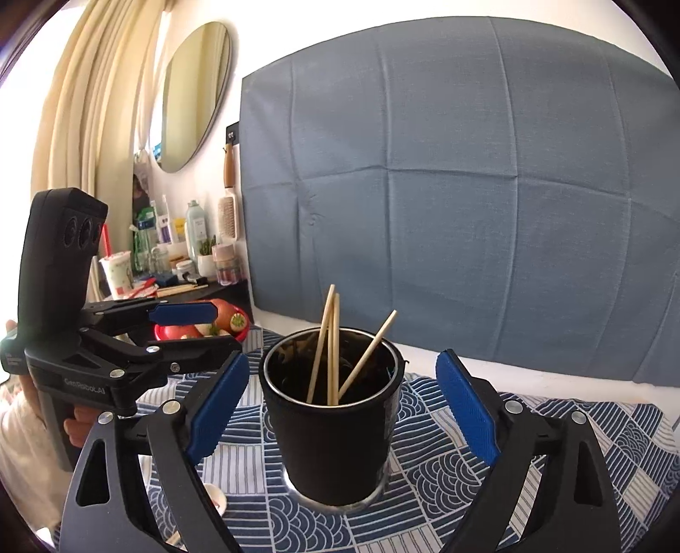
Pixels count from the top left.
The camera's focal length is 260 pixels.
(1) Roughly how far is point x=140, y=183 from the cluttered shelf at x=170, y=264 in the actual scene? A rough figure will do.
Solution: 21in.
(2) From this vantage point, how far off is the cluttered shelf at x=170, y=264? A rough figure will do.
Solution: 27in.
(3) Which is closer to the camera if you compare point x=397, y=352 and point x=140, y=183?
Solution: Point x=397, y=352.
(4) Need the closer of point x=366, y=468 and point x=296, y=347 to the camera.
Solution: Point x=366, y=468.
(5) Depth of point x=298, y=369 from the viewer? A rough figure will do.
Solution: 9in.
